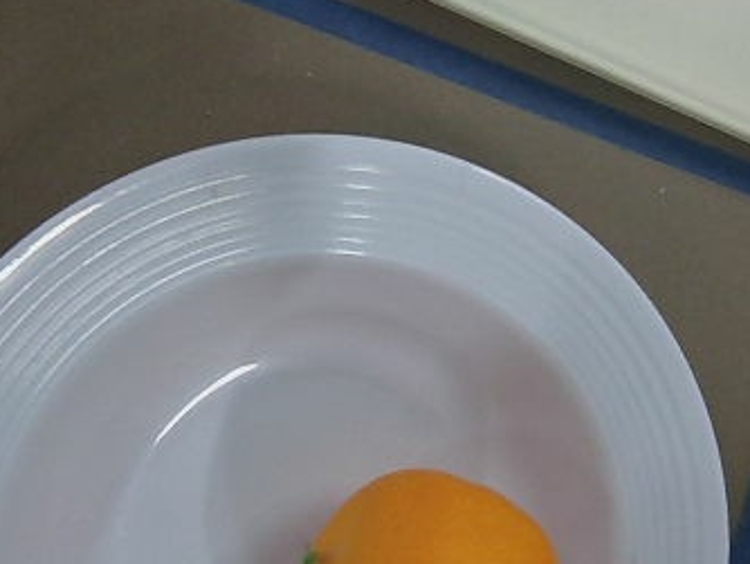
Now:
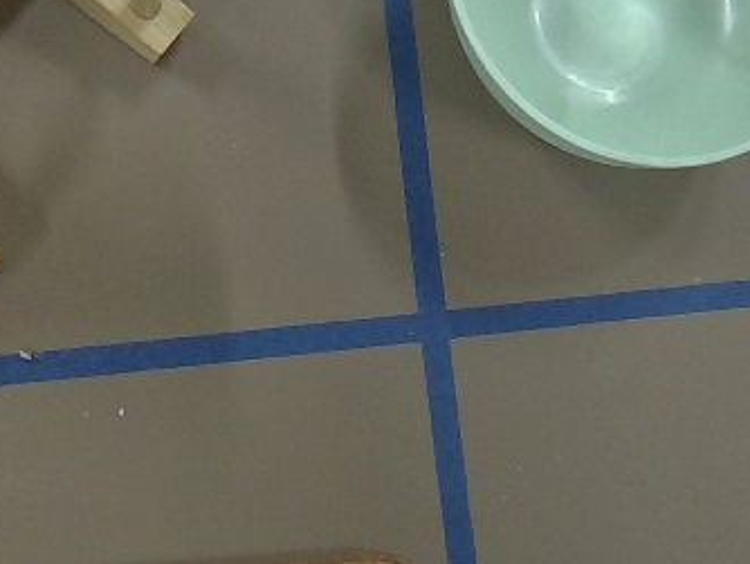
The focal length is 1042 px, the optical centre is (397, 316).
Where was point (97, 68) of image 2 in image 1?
out of view
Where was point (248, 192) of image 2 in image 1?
out of view
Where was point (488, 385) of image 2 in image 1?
out of view
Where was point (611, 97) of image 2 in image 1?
out of view
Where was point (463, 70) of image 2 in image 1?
out of view
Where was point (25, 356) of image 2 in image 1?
out of view
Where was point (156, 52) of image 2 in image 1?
out of view
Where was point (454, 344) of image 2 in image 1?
out of view
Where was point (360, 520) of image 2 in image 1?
out of view
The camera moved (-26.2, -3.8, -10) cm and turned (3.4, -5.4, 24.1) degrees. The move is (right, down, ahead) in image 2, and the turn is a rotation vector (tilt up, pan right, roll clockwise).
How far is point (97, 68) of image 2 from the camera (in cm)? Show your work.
Match in image 1: out of view, so can't triangulate
Depth by eye ≈ 35.3 cm
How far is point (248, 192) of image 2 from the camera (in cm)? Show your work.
Match in image 1: out of view, so can't triangulate
Depth by eye ≈ 35.7 cm
